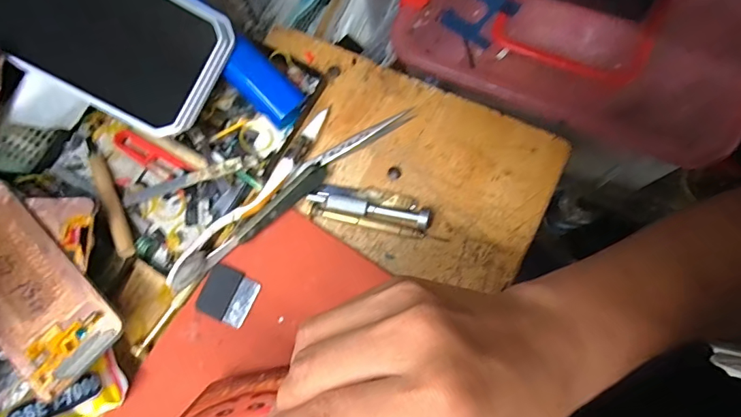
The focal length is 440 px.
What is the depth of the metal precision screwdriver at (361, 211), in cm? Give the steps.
Opposite edges: (306, 200), (430, 221)
True span across the line of sight ≈ 9.8 cm
Apparent span = sqrt((430 - 306)^2 + (221 - 200)^2) = 126 px
Depth = focal length * true span / apparent span = 440 * 9.8 / 126 = 34.2 cm
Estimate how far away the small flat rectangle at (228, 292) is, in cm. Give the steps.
Opposite edges: (239, 270), (215, 319)
True span across the line of sight ≈ 4.2 cm
Apparent span = sqrt((239 - 215)^2 + (319 - 270)^2) = 55 px
Depth = focal length * true span / apparent span = 440 * 4.2 / 55 = 33.6 cm
